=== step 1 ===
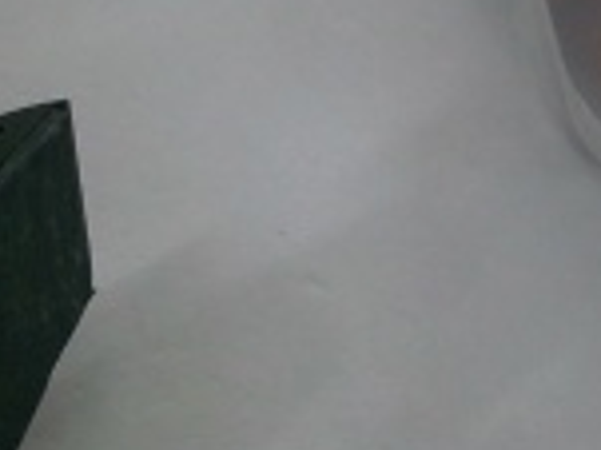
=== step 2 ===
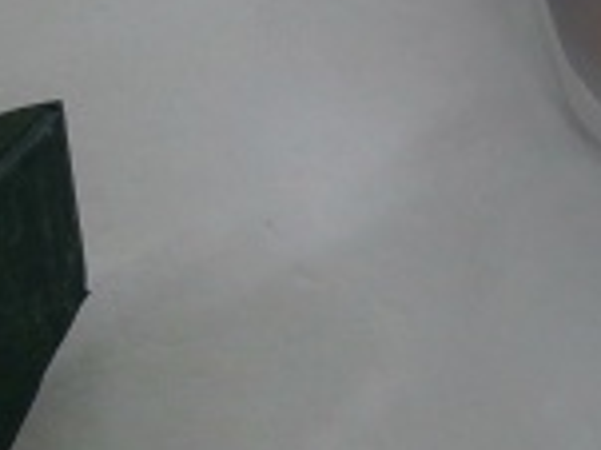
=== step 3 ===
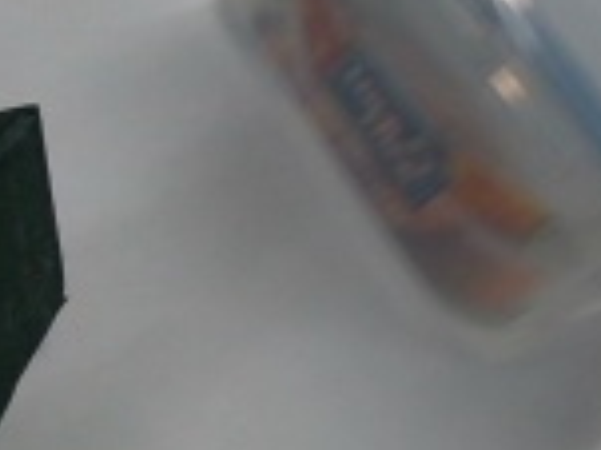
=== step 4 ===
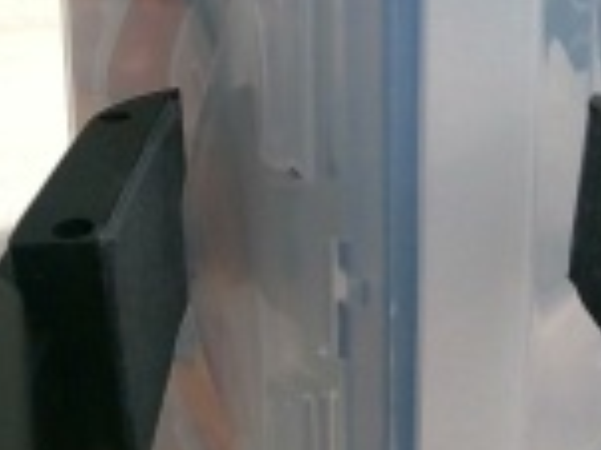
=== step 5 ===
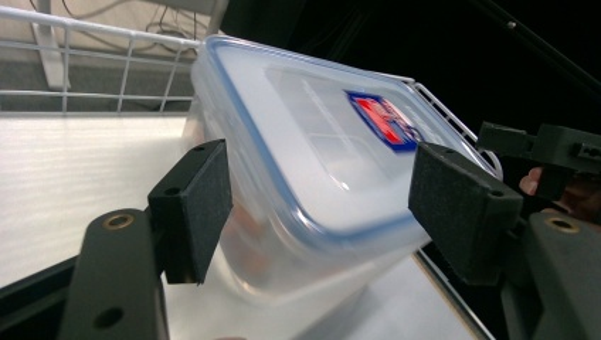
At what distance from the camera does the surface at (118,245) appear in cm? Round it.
6 cm
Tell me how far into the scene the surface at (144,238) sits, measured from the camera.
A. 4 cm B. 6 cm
B
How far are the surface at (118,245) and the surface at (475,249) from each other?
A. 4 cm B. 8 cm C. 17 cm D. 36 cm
B
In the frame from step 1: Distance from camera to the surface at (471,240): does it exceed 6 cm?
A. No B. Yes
B
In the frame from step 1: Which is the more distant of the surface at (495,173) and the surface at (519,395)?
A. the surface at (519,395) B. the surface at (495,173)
B
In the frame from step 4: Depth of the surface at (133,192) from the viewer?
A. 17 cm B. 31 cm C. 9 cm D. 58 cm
C
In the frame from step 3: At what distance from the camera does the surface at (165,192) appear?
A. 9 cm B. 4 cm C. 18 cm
C
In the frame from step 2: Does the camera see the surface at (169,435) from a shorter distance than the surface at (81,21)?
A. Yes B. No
A
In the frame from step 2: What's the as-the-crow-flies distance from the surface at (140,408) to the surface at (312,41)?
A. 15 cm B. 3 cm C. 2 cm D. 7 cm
D
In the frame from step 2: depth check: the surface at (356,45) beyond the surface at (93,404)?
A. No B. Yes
B
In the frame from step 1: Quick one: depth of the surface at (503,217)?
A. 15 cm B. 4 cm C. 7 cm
A
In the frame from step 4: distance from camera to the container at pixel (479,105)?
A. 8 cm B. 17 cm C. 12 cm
C
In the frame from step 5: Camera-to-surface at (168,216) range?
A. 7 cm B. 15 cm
A
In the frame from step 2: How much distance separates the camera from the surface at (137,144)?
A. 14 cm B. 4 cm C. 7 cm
A
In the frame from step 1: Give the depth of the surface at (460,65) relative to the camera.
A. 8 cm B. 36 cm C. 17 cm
C
